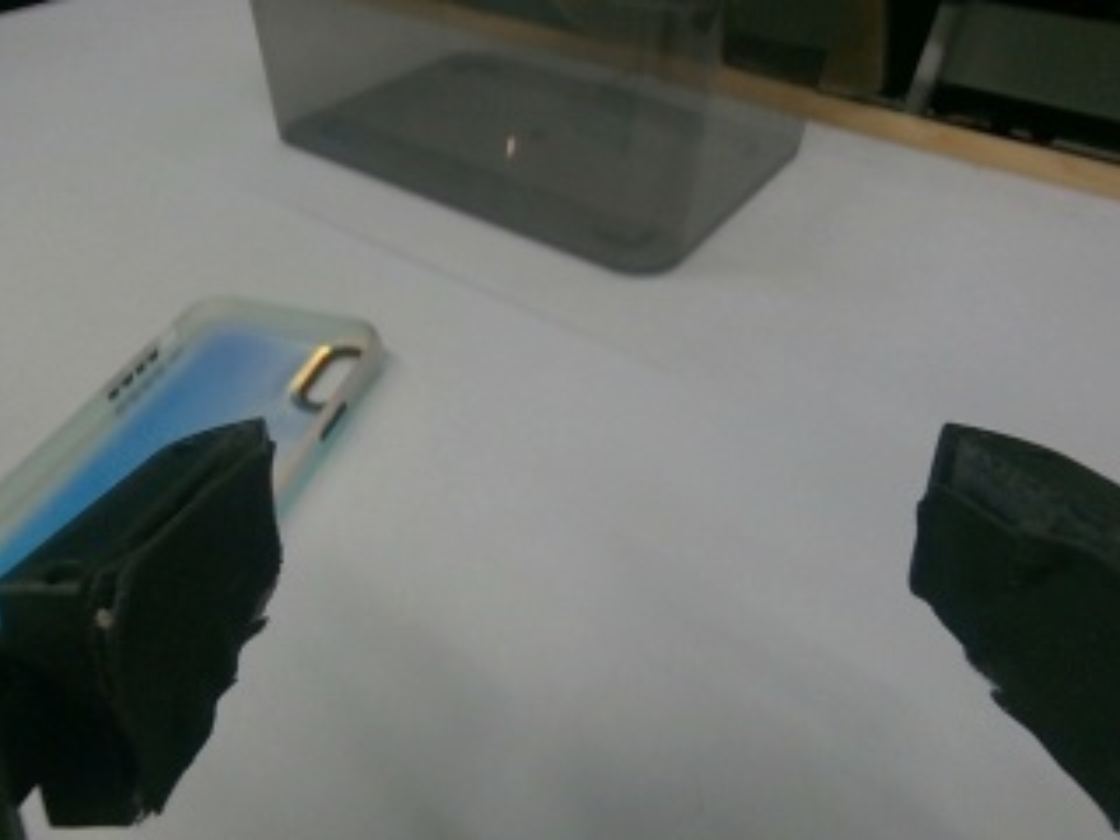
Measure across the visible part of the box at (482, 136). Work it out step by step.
Actual size ≈ 25.1 cm
Opposite edges: (281, 136), (799, 136)
Size in pixels = 799 - 281 = 518 px
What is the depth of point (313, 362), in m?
0.260
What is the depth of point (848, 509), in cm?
21.6
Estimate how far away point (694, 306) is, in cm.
28.6
